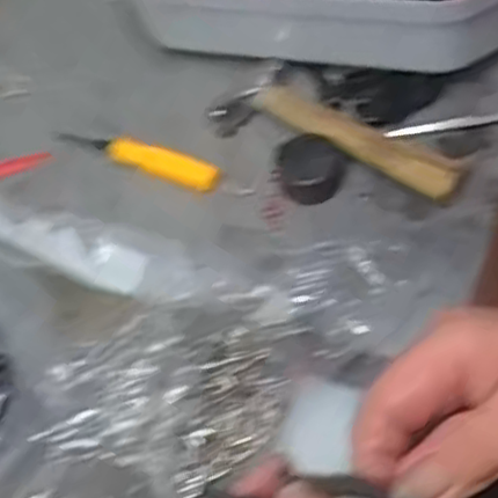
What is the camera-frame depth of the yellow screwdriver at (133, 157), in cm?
51.4
